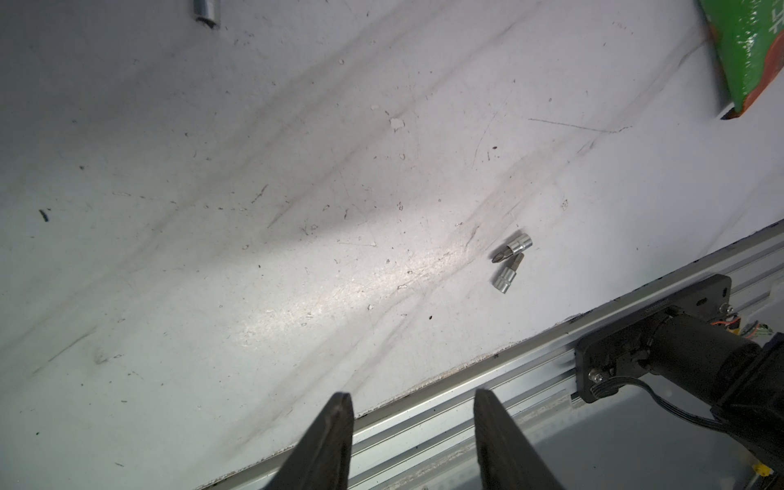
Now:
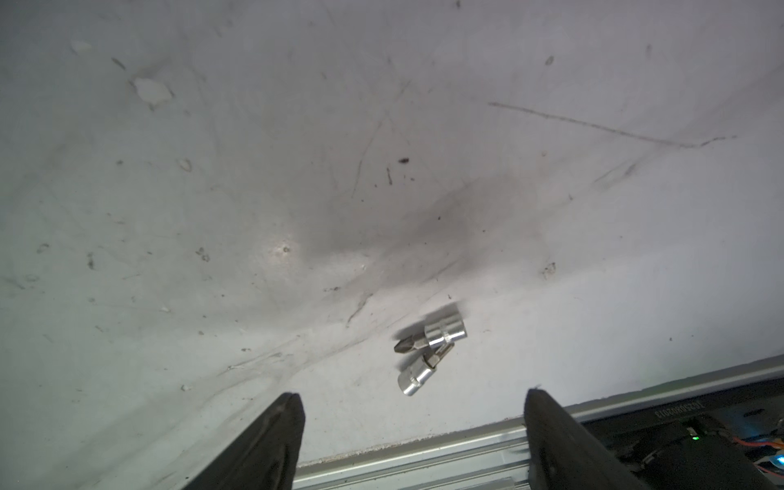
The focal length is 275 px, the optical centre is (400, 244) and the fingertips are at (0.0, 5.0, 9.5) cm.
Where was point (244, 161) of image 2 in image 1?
[427, 152]
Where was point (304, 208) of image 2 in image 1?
[450, 175]
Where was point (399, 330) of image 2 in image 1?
[491, 251]
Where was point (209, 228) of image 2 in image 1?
[406, 190]
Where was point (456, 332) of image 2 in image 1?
[527, 242]
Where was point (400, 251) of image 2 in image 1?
[493, 197]
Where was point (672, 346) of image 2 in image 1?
[639, 255]
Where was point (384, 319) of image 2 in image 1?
[484, 243]
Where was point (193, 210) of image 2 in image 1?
[401, 180]
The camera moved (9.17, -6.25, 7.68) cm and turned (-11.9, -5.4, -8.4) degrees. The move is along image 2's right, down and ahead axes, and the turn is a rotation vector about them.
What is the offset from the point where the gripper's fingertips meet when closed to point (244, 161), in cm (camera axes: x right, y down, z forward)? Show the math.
Same point in image 1: (427, 152)
Lens distortion: small
Without the rotation = (427, 152) rotated by (11.9, 5.4, 8.4) degrees = (477, 88)
Shift in x = 477 - 244 = 233 px
Pixels from centre = 477 - 400 = 77 px
Depth = (focal length * move right - pixels from centre * move ahead) / shift = (275 * 9.17 - 77 * 7.68) / 233 = (2521.75 - 591.36) / 233 = 1930.39 / 233 = 8.3 cm
Right of the camera = (x - centre x) * depth / focal length = (244 - 400) * 8.3 / 275 = -4.7 cm
Down from the camera = (y - centre y) * depth / focal length = (161 - 244) * 8.3 / 275 = -2.5 cm
Offset = (right, down, depth) - fingertips = (-4.7, -2.5, 8.3) - (0.0, 5.0, 9.5) = (-4.7, -7.5, -1.2) cm
Is that point where the fingertips would close? no
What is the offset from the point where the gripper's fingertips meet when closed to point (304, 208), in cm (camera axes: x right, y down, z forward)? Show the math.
Same point in image 1: (450, 175)
Lens distortion: small
Without the rotation = (450, 175) rotated by (11.9, 5.4, 8.4) degrees = (497, 119)
Shift in x = 497 - 304 = 193 px
Pixels from centre = 497 - 400 = 97 px
Depth = (focal length * move right - pixels from centre * move ahead) / shift = (275 * 9.17 - 97 * 7.68) / 193 = (2521.75 - 744.96) / 193 = 1776.79 / 193 = 9.2 cm
Right of the camera = (x - centre x) * depth / focal length = (304 - 400) * 9.2 / 275 = -3.2 cm
Down from the camera = (y - centre y) * depth / focal length = (208 - 244) * 9.2 / 275 = -1.2 cm
Offset = (right, down, depth) - fingertips = (-3.2, -1.2, 9.2) - (0.0, 5.0, 9.5) = (-3.2, -6.2, -0.3) cm
Is that point where the fingertips would close? no
